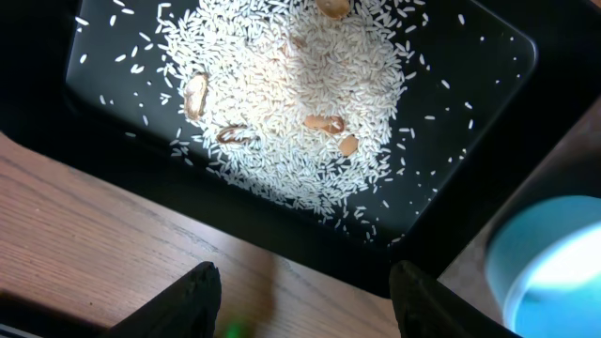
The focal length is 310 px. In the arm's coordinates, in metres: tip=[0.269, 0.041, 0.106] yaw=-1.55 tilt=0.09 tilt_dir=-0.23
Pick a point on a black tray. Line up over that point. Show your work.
Black tray: at (188, 199)
Spot straight below the gripper: (298, 157)
Gap right in the image ≈ -0.066 m
Gap up in the image ≈ -0.018 m
Image right, in the arm's axes = (cos(yaw), sin(yaw)) = (cos(-1.55), sin(-1.55)) = (0.021, -1.000)
Image up, in the arm's axes = (-sin(yaw), cos(yaw)) = (1.000, 0.021)
Move = gap right × image right + gap up × image up = -0.066 × (0.021, -1.000) + (-0.018) × (1.000, 0.021) = (-0.019, 0.066) m
Goal = tip + move = (0.269, 0.041) + (-0.019, 0.066) = (0.250, 0.107) m
Length of the move = √((-0.019)² + 0.066²) = 0.069 m
Already lined up (within 0.02 m)? 0.069 ≥ 0.02, so no
